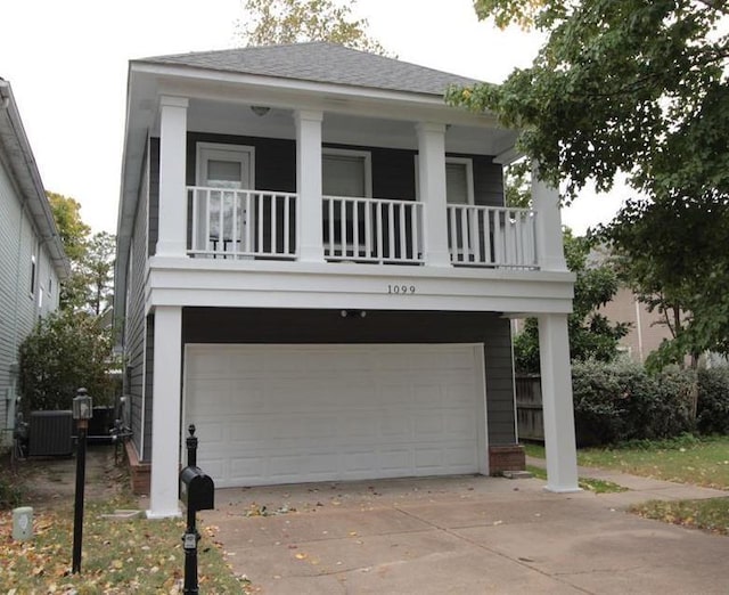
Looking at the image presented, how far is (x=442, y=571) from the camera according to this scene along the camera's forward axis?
5738 millimetres

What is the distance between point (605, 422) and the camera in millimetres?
14695

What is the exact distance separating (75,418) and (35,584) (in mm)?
1276

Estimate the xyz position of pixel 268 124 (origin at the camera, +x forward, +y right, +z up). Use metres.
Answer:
(10.55, -1.47, 2.63)

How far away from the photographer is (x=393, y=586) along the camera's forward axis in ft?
17.5

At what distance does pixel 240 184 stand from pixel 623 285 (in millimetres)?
11133

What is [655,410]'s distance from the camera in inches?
594

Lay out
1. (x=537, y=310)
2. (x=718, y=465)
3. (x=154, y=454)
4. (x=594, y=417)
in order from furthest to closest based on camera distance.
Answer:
1. (x=594, y=417)
2. (x=718, y=465)
3. (x=537, y=310)
4. (x=154, y=454)

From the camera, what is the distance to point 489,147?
11688 mm

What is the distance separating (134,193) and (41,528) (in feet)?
26.8

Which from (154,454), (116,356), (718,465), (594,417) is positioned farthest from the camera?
(116,356)

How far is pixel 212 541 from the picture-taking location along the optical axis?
22.4ft

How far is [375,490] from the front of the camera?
1004 centimetres

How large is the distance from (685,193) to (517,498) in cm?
442

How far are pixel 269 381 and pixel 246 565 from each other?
4.86m

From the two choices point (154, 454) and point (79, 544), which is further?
point (154, 454)

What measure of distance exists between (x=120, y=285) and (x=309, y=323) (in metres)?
14.1

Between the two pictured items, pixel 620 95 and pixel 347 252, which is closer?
pixel 620 95

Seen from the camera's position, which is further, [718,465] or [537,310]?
[718,465]

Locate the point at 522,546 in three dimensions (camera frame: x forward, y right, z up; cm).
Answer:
(657, 150, -236)

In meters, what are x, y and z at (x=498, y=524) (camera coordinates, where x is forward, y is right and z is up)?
(7.54, 1.46, -2.48)

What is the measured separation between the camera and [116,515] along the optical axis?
8047 millimetres

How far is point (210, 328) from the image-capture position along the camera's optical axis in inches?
407
